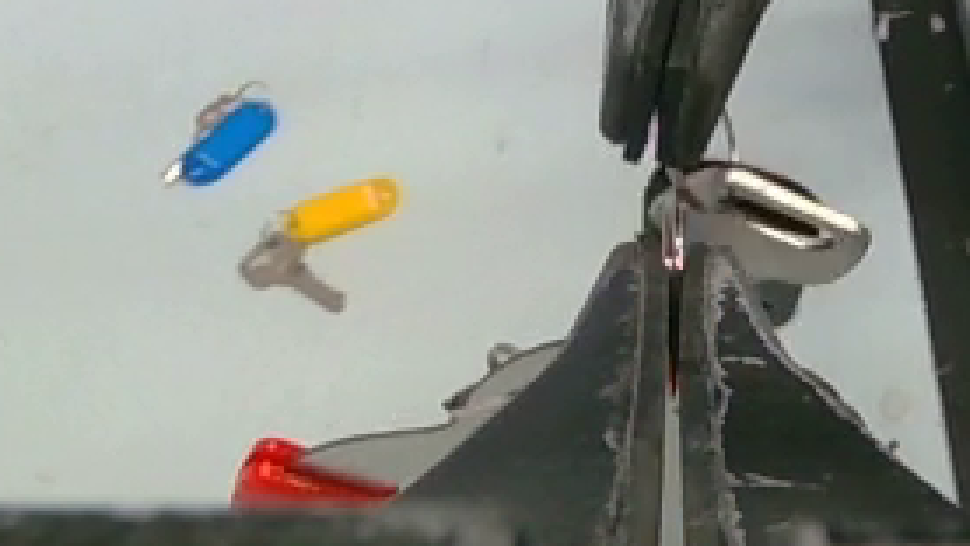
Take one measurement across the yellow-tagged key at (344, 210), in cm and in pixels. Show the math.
Actual span ≈ 4.8 cm
Edges: (284, 230), (397, 193)
Span in pixels = √((397 − 284)² + (230 − 193)²) = 119 px
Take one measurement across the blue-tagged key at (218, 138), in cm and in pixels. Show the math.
Actual span ≈ 5.2 cm
Edges: (174, 183), (259, 99)
Span in pixels = √((259 − 174)² + (183 − 99)²) = 120 px
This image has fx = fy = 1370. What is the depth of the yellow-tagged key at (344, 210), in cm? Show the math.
Distance = focal length × actual span ÷ span in pixels = 1370 × 4.8 ÷ 119 = 55.3 cm
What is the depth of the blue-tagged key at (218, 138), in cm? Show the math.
Distance = focal length × actual span ÷ span in pixels = 1370 × 5.2 ÷ 120 = 59.4 cm
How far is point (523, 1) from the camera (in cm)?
64.5
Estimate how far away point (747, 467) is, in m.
0.09
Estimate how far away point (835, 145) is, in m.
0.56
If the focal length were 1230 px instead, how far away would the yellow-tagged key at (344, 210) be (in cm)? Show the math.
Distance = focal length × actual span ÷ span in pixels = 1230 × 4.8 ÷ 119 = 49.6 cm
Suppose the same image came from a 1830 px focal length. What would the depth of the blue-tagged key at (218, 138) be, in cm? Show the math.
Distance = focal length × actual span ÷ span in pixels = 1830 × 5.2 ÷ 120 = 79.3 cm
